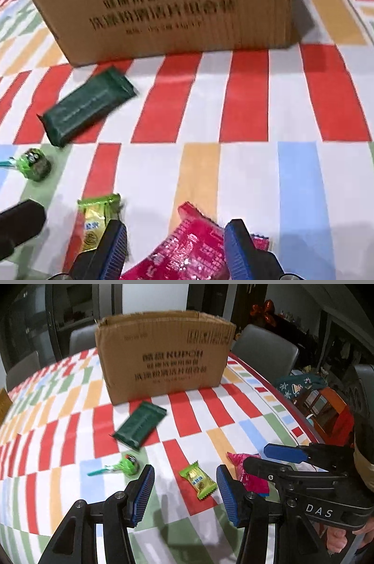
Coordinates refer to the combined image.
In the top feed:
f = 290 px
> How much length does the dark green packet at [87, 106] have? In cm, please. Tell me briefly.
Around 8.8 centimetres, longest side.
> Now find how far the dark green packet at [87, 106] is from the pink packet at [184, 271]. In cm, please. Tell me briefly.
It's about 17.1 centimetres.
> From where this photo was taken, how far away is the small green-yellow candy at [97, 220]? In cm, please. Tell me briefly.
Approximately 17.6 centimetres.
